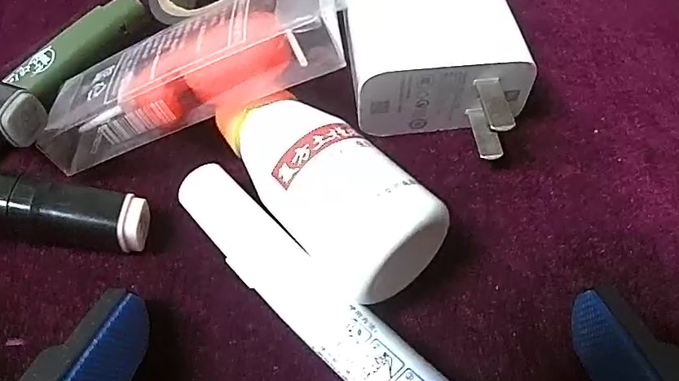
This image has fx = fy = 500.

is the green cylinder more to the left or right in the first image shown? Left
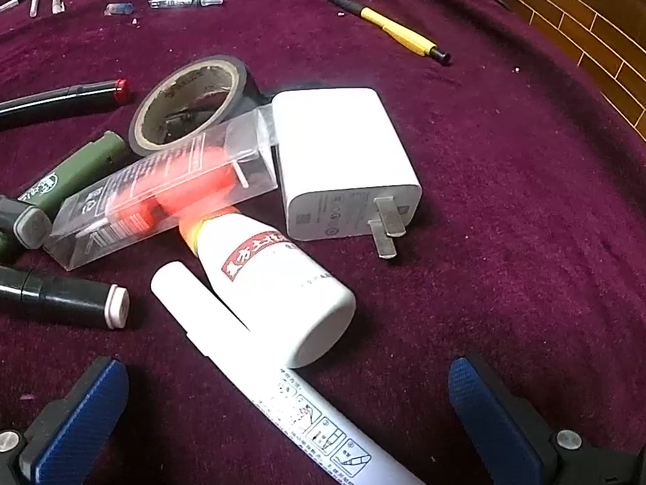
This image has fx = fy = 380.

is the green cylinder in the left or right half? Left
